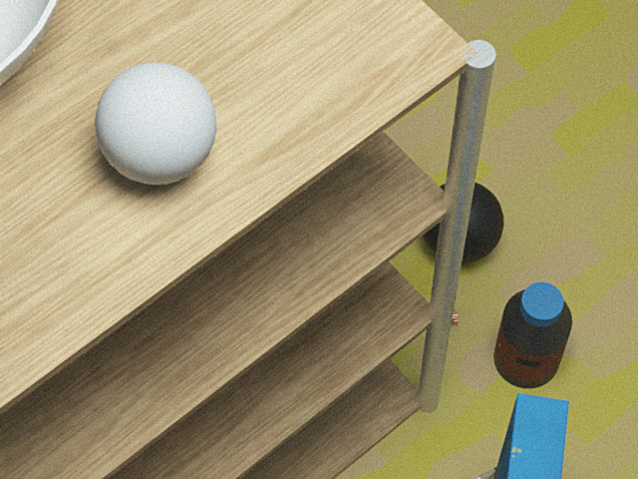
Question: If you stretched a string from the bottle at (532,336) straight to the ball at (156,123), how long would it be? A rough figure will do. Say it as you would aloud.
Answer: Fifty-one centimetres

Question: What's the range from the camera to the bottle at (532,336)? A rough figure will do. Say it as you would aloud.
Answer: One hundred fourteen centimetres

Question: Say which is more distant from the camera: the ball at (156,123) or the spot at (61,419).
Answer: The spot at (61,419)

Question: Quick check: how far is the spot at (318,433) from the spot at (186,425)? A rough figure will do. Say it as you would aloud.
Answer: Nineteen centimetres

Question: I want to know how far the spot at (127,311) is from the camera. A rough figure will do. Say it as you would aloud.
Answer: Seventy-two centimetres

